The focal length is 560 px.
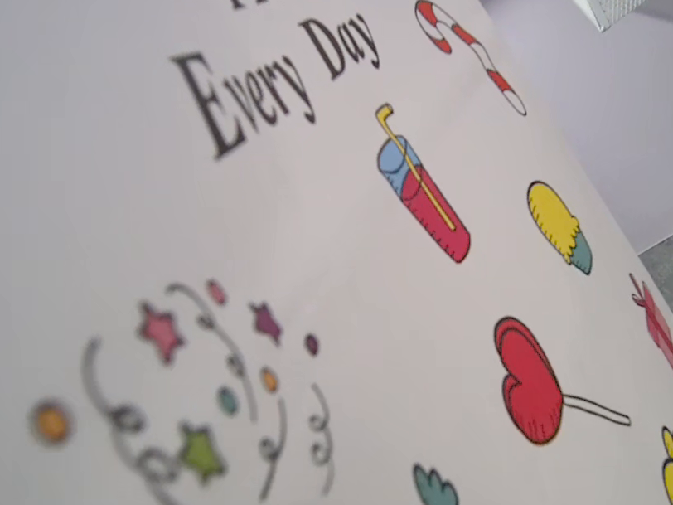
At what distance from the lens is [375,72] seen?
0.477 feet

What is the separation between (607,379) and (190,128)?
0.126 m

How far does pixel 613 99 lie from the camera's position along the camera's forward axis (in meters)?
0.629

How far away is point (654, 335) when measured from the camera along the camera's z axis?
0.590 ft

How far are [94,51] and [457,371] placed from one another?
7.5 centimetres

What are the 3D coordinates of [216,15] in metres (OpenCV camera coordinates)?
(-0.020, -0.039, 0.108)

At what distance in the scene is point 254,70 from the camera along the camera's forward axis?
0.109 metres

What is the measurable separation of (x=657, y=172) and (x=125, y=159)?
71.7cm

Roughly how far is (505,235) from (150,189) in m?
0.101

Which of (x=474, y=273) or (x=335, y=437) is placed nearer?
(x=335, y=437)

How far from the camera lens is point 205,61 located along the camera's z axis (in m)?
0.099

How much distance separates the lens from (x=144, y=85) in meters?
0.086

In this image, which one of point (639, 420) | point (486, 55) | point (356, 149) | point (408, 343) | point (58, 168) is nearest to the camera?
point (58, 168)

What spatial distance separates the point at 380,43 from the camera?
154 mm

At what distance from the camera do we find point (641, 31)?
594 millimetres

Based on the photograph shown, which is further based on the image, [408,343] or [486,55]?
[486,55]

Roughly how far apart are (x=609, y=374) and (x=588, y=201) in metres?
0.073

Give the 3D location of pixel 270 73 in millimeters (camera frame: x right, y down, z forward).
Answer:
(-11, -31, 113)

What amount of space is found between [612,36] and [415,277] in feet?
2.043

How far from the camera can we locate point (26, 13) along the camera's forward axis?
7.6 cm

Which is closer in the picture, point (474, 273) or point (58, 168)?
point (58, 168)

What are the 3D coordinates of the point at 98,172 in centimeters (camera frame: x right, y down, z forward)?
(-2.7, -0.8, 7.3)

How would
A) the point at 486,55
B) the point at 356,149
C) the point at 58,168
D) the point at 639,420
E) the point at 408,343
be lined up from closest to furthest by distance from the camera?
the point at 58,168 → the point at 408,343 → the point at 356,149 → the point at 639,420 → the point at 486,55
